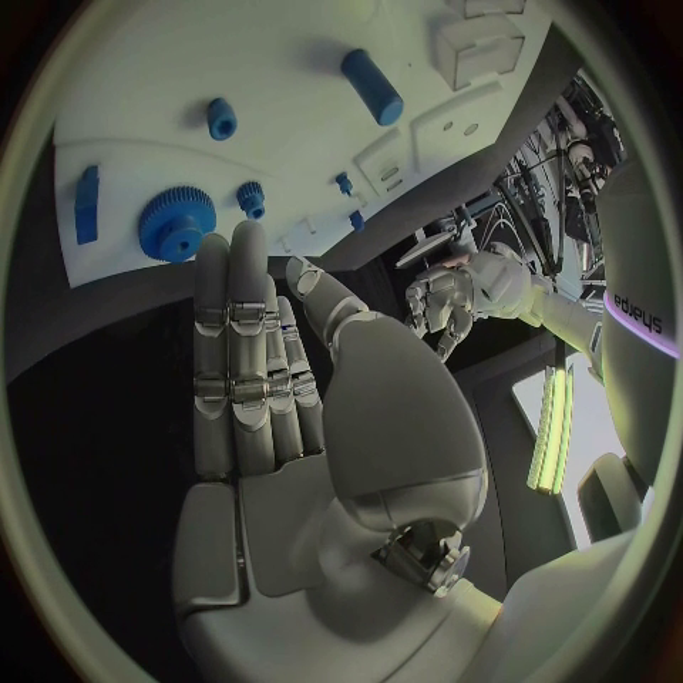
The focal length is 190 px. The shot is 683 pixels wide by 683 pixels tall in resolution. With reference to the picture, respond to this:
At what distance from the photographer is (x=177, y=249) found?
0.352 ft

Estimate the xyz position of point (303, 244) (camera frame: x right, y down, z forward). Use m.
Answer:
(-0.053, -0.129, 0.299)

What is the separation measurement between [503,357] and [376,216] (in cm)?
326.6

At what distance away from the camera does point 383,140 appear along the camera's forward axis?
0.143 meters

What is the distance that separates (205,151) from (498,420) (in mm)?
2529

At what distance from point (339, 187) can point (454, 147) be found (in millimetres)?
171

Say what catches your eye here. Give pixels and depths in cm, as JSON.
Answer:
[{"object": "gear", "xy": [178, 222], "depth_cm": 9.5}]

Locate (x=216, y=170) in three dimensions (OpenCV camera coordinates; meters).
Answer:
(-0.081, -0.094, 0.096)

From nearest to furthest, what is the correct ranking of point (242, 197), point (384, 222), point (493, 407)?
point (242, 197), point (384, 222), point (493, 407)

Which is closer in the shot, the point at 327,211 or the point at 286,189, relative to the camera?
the point at 286,189

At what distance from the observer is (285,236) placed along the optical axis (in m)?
0.243

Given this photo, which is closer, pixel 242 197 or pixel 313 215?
pixel 242 197

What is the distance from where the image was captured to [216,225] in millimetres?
145

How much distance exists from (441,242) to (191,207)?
5.601 ft

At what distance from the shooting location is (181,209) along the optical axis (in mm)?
92

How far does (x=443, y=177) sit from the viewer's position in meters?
0.280

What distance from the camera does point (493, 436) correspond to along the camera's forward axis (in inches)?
58.99

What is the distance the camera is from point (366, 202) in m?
0.229
